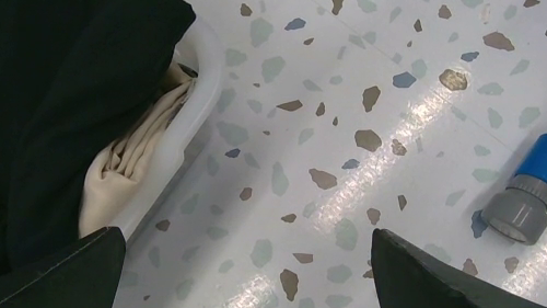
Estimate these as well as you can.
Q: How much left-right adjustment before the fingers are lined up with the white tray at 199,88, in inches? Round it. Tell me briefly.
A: 1 in to the left or so.
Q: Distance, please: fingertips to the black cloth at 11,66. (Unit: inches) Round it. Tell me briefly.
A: Around 6 in to the black cloth at 11,66.
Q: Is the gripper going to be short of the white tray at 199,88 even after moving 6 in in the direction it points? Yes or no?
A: no
